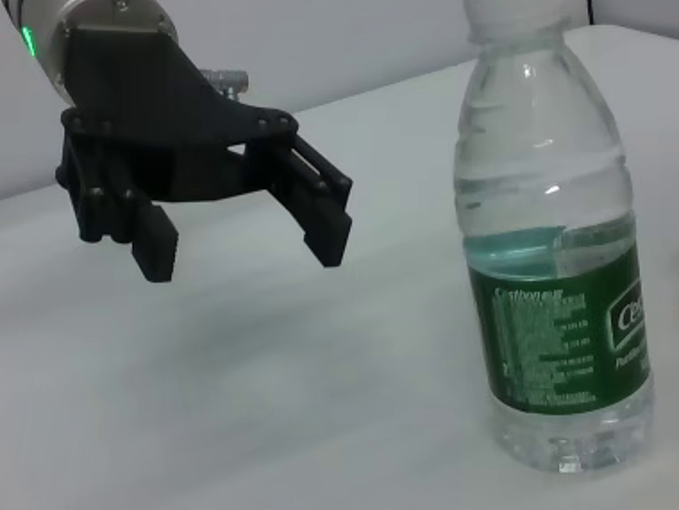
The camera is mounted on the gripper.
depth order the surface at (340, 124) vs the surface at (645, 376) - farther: surface at (340, 124)
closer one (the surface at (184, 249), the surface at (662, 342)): surface at (662, 342)
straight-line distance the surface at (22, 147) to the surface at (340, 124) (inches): 9.9
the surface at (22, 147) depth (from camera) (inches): 34.0
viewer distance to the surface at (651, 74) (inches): 31.9
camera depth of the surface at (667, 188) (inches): 24.2
